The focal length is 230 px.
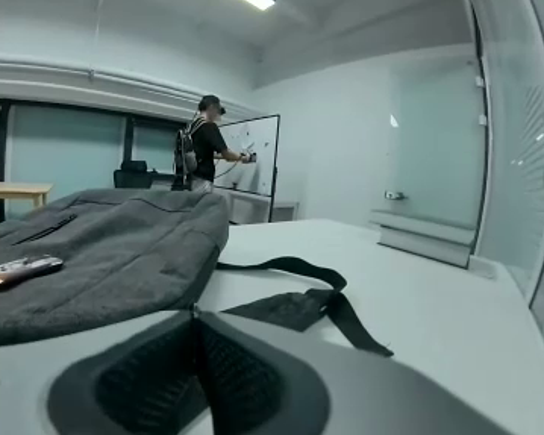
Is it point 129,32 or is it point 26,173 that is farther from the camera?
point 129,32

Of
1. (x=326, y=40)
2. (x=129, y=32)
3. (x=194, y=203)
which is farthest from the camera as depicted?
(x=326, y=40)

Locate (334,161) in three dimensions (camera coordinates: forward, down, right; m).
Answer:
(2.779, -0.651, 0.754)

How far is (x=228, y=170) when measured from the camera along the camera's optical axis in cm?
306.9

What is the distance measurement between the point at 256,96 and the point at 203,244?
3.968 m

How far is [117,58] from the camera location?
6.558 ft

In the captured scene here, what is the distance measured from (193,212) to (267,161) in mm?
2371

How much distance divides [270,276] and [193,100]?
3.224 metres

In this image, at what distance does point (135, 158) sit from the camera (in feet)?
9.443

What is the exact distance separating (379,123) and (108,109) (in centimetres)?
336.0

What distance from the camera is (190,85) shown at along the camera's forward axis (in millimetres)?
2805

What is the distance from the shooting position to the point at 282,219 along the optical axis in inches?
121.20

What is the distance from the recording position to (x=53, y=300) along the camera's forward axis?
0.090 metres

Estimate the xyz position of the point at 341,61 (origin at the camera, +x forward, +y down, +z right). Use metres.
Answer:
(2.610, -1.899, 0.979)

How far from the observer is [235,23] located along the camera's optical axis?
2788 mm

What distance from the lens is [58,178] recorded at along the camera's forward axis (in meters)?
2.054

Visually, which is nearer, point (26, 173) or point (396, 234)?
point (396, 234)

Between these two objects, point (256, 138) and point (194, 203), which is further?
point (256, 138)

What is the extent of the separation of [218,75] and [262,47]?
3.466 ft

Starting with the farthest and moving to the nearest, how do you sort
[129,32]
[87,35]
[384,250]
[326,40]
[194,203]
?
[326,40]
[129,32]
[87,35]
[384,250]
[194,203]

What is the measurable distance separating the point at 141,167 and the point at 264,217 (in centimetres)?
176.7

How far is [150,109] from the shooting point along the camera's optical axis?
2.574 meters

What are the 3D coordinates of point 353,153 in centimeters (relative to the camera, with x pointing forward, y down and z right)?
(261.3, -69.6, 94.3)
